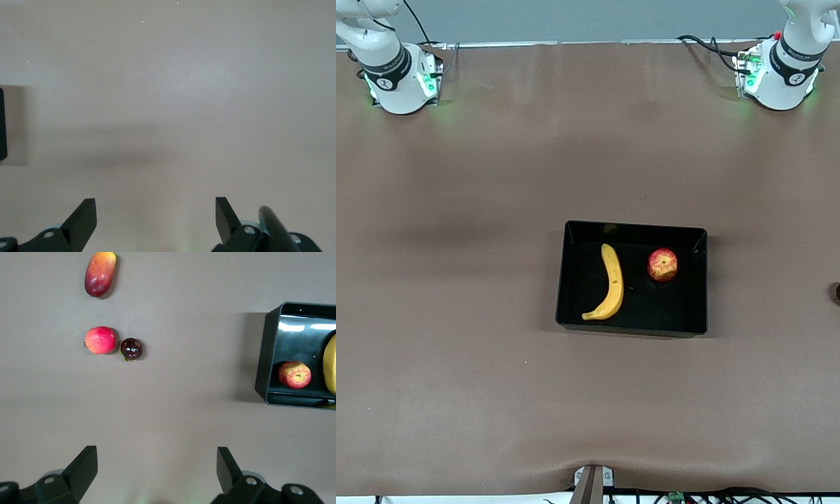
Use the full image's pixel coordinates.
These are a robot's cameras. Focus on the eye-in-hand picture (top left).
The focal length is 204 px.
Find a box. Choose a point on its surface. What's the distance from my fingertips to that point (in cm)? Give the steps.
Where the fingertips would meet: pixel (156, 200), depth ≈ 16.4 cm
Box: pixel (2, 123), depth ≈ 61.4 cm
Ahead = object depth - fingertip depth = 61.4 - 16.4 = 45.0 cm
Right of the fingertips ≈ -49.7 cm
Down from the fingertips ≈ -7.1 cm
Distance = √(ahead² + right² + down²) = √(45.0² + (-49.7)² + (-7.1)²) = 67.4 cm
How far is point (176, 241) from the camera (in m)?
0.686
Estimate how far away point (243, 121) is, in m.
0.626
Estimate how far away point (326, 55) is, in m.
0.596
